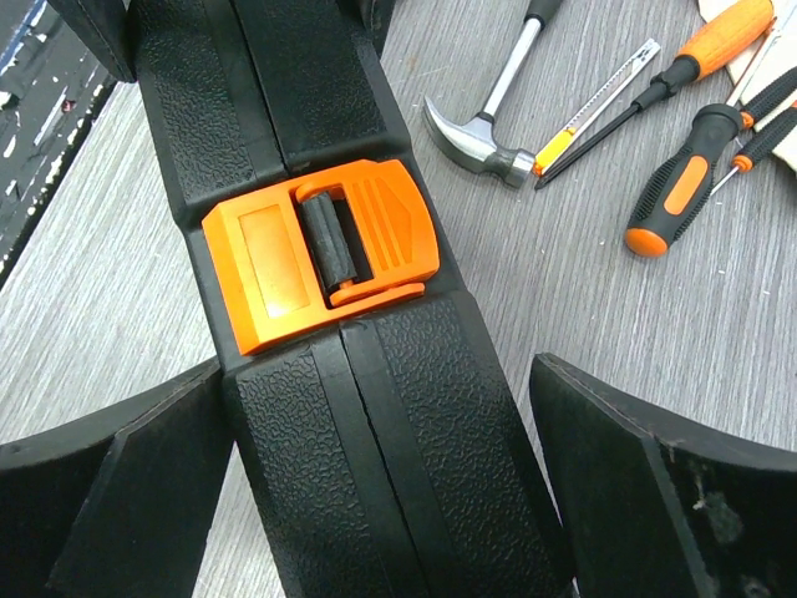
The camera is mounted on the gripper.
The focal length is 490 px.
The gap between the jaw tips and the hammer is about 17 centimetres.
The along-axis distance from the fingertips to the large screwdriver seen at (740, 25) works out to 23 centimetres.
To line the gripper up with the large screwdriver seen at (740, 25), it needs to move 21 centimetres right.
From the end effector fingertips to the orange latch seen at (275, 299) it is 5 centimetres.
